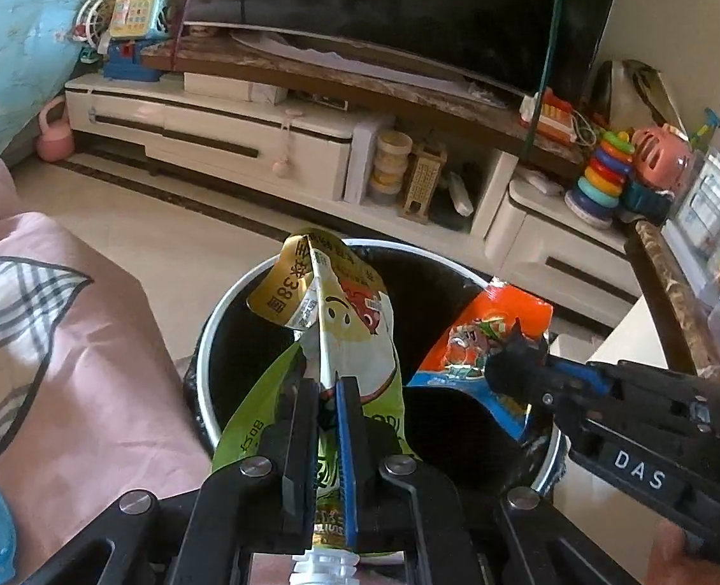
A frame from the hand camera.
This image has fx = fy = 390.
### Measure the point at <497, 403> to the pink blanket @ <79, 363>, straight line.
The point at <497, 403> and the pink blanket @ <79, 363> sit about 21.6 centimeters from each other.

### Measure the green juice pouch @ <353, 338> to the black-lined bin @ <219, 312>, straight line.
The green juice pouch @ <353, 338> and the black-lined bin @ <219, 312> sit about 9.4 centimeters from each other.

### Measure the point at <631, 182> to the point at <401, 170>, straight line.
The point at <631, 182> and the point at <401, 170> sit about 59.0 centimeters from each other.

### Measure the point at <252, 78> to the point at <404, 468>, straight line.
The point at <252, 78> and the point at <404, 468> sit about 100.3 centimeters from each other.

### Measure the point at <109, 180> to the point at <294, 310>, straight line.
The point at <109, 180> and the point at <294, 310> sit about 132.0 centimeters from each other.

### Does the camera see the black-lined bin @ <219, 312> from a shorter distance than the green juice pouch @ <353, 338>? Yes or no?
no

